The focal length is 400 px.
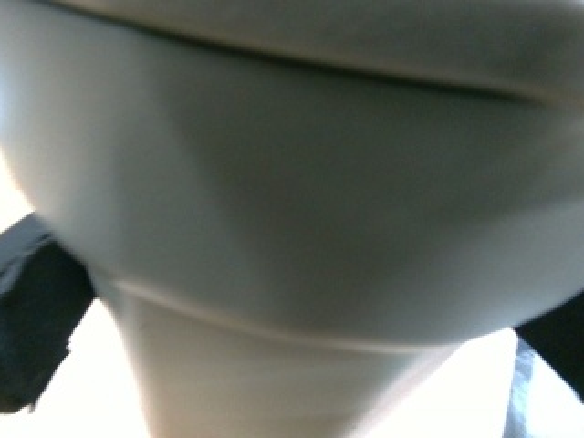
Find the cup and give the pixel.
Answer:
(305, 227)

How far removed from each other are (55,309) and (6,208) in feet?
0.53

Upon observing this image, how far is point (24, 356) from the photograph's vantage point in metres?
0.06

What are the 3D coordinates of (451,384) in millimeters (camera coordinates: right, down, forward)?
(63, 65, 160)

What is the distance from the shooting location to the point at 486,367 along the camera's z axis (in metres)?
0.17

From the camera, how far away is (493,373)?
0.549 ft

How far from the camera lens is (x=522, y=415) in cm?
15.6

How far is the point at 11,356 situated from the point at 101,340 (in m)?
0.10

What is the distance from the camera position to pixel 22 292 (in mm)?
59

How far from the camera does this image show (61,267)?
0.07 metres

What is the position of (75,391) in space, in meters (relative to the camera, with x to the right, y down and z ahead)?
(-0.075, 0.060, 0.132)

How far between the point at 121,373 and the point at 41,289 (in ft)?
0.30

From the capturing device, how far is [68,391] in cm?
13.1

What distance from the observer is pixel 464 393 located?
158 mm
